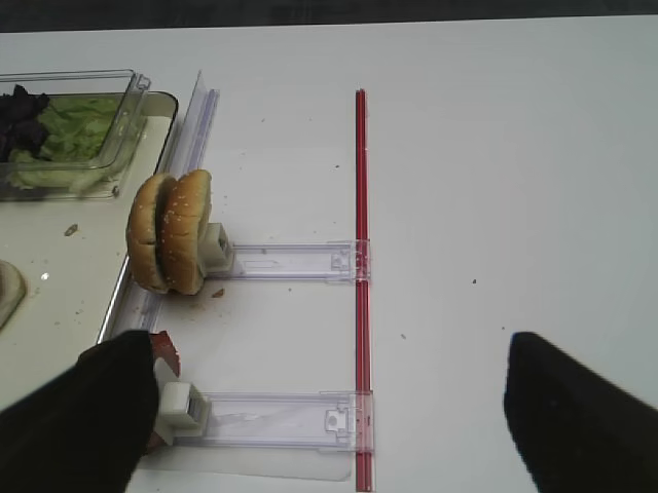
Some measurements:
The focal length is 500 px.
The range from the camera to the surface at (218, 126) is 20.7 inches.
The range from the camera to the surface at (97, 203) is 18.3 inches.
The range from the camera to the surface at (113, 143) is 18.6 inches.
The range from the camera to the surface at (320, 191) is 18.2 inches.
